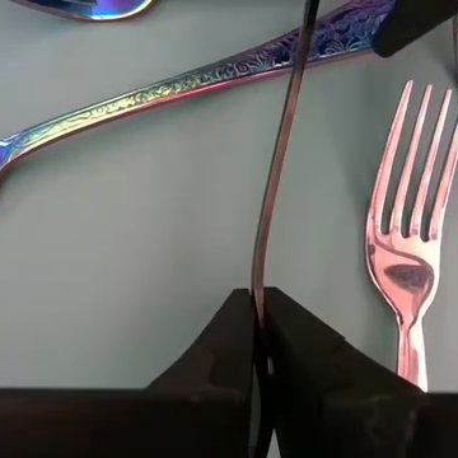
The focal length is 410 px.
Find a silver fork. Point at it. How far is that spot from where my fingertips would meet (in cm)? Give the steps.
Where the fingertips would meet: at (253, 305), depth ≈ 11.0 cm
Silver fork: at (402, 252), depth ≈ 11.6 cm
Forward = object depth - fingertip depth = 11.6 - 11.0 = 0.6 cm
Right of the fingertips ≈ 4.3 cm
Down from the fingertips ≈ -1.4 cm
Straight-line distance = sqrt(forward^2 + right^2 + down^2) = sqrt(0.6^2 + 4.3^2 + (-1.4)^2) = 4.6 cm
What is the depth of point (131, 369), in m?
0.102
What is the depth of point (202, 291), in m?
0.108
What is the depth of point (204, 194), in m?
0.114
